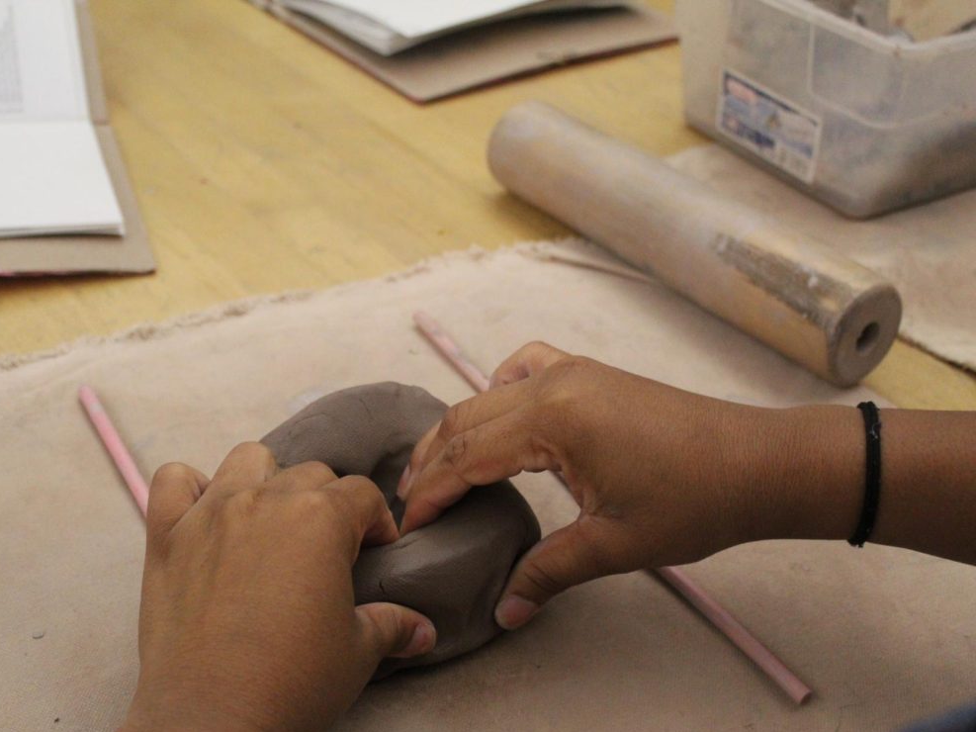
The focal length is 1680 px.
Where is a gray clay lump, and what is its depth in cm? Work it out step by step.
Location: (434, 551)
Edges: (331, 394), (495, 634)
Apparent size = sqrt((495 - 331)**2 + (634 - 394)**2) = 291 px
True size ~ 12.4 cm
Distance from the camera = focal length * true size / apparent size = 1680 * 12.4 / 291 = 71.6 cm
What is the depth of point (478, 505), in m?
0.723
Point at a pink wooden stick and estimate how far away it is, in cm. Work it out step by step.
Location: (667, 571)
Edges: (414, 315), (806, 699)
Apparent size = sqrt((806 - 414)**2 + (699 - 315)**2) = 549 px
True size ~ 24.3 cm
Distance from the camera = focal length * true size / apparent size = 1680 * 24.3 / 549 = 74.4 cm
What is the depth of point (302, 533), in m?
0.647
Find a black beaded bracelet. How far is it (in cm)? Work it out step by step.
Location: (869, 474)
Edges: (862, 546), (873, 404)
Apparent size = sqrt((873 - 862)**2 + (546 - 404)**2) = 142 px
True size ~ 5.8 cm
Distance from the camera = focal length * true size / apparent size = 1680 * 5.8 / 142 = 68.6 cm
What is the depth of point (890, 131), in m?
0.967
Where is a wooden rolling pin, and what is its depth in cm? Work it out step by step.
Location: (699, 241)
Edges: (496, 127), (888, 348)
Apparent size = sqrt((888 - 496)**2 + (348 - 127)**2) = 450 px
True size ~ 24.7 cm
Distance from the camera = focal length * true size / apparent size = 1680 * 24.7 / 450 = 92.2 cm
